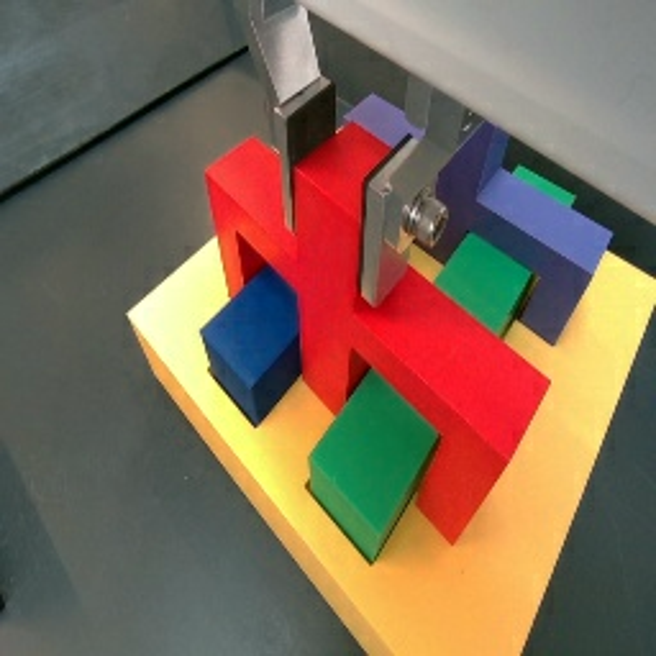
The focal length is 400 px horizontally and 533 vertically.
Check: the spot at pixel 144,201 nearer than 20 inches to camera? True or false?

True.

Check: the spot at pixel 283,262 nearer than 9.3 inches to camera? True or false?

True.

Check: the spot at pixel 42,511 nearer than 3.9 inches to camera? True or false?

False.

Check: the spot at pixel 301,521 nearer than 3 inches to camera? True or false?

False.

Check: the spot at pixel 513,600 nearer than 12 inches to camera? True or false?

True.

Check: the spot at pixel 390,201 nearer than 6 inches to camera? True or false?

True.

